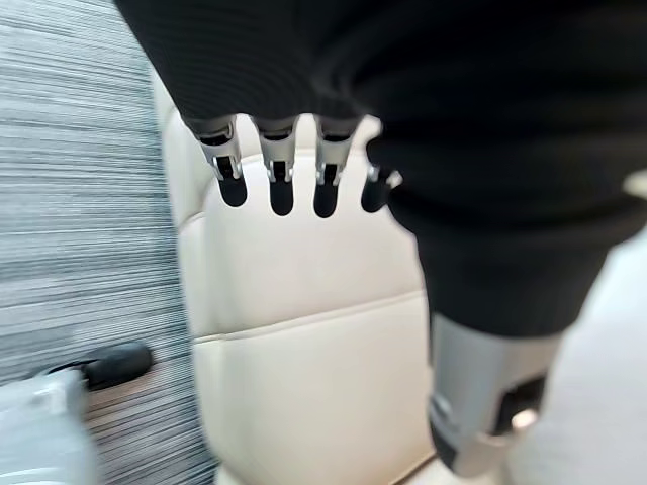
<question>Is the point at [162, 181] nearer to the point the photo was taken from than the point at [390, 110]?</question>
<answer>No.</answer>
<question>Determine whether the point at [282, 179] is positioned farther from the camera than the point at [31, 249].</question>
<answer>No.</answer>
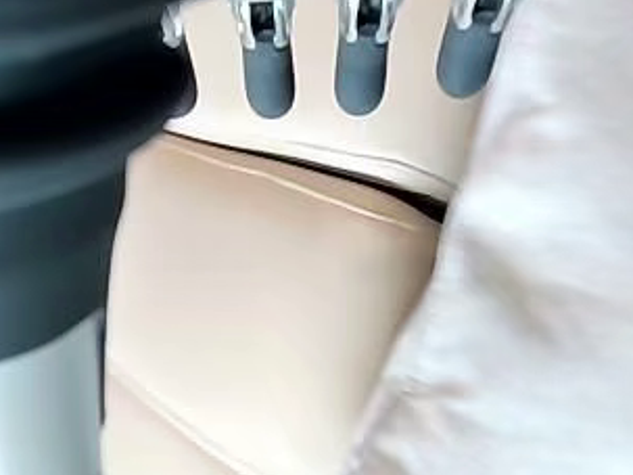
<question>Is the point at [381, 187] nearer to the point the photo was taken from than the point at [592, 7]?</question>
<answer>No.</answer>
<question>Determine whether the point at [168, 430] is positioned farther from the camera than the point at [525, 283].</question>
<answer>Yes.</answer>
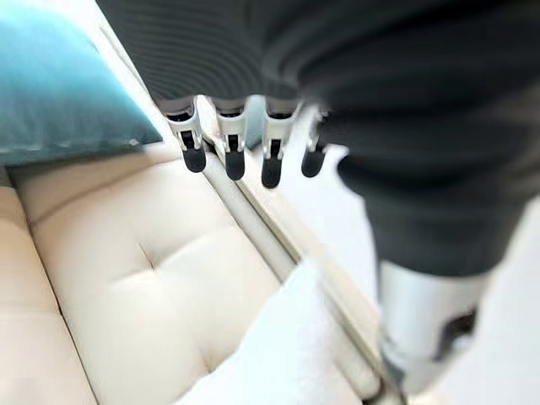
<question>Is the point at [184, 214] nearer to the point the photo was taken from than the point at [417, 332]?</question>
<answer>No.</answer>
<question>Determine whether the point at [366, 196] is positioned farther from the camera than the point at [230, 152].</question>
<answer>No.</answer>
